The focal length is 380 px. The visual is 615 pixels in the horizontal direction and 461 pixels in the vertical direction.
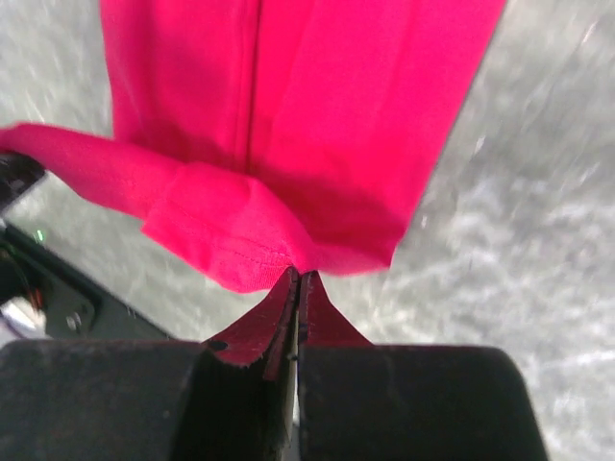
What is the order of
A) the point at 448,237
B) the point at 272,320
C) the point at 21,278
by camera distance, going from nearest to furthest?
1. the point at 272,320
2. the point at 448,237
3. the point at 21,278

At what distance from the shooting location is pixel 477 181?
0.218 m

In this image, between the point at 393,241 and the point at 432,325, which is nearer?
the point at 393,241

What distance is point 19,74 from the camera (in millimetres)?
275

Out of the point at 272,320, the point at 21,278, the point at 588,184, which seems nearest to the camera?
the point at 272,320

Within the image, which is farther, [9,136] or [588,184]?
[588,184]

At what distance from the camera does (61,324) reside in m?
0.404

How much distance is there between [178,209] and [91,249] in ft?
0.674

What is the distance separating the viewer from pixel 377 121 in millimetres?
208

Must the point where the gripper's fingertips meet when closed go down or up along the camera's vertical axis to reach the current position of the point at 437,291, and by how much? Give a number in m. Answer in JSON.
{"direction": "down", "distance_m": 0.025}

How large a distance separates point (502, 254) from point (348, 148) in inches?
4.62

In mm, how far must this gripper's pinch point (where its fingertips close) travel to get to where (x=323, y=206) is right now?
91

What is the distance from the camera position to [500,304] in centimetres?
25.1

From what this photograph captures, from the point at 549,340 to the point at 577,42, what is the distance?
184 millimetres

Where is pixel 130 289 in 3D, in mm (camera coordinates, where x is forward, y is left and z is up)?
(357, 176, -58)

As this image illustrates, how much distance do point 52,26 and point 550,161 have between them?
1.054 ft

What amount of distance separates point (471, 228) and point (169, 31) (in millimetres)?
218

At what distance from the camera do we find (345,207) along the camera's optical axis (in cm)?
23.2

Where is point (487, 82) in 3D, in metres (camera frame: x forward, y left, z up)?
(0.193, -0.089, 0.075)

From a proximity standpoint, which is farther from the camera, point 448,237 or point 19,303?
point 19,303

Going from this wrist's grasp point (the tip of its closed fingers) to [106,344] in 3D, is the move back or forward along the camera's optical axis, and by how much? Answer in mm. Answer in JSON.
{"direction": "back", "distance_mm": 115}

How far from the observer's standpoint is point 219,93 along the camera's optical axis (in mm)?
228

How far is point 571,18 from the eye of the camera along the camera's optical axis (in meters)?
0.171

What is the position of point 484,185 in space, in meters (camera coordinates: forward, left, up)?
(0.218, -0.098, 0.025)

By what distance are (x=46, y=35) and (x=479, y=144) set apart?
28.9cm

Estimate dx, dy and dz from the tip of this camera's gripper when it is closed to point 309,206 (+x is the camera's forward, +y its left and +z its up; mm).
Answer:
(85, -2, 32)

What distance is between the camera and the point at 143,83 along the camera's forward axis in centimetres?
23.9
